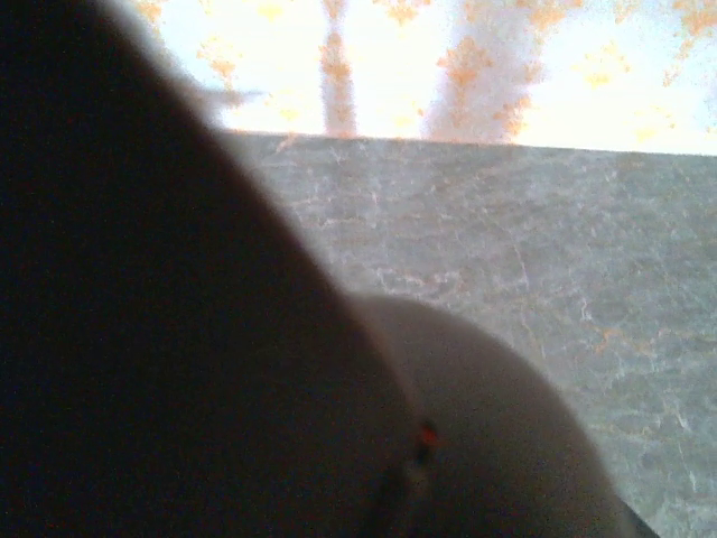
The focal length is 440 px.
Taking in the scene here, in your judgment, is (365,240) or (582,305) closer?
(582,305)

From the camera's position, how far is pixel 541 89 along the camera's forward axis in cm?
48.3

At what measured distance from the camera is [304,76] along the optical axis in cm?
51.8

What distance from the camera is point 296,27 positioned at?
1.554 ft

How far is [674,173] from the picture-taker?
494 millimetres

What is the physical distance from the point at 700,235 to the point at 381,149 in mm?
353

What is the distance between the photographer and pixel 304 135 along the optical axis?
57.2 centimetres

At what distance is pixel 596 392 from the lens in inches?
13.35

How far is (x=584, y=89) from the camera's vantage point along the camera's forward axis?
47.6cm

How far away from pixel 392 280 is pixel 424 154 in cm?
19.7

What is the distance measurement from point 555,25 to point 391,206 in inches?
9.50

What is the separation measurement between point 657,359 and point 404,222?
0.838ft

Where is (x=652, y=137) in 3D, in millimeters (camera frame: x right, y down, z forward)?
(338, -149, 506)

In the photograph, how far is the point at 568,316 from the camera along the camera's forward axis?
1.257 ft

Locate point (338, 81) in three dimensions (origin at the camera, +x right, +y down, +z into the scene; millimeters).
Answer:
(-28, -217, 515)

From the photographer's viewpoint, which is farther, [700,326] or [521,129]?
[521,129]

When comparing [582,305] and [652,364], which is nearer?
[652,364]

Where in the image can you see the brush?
[169, 336]
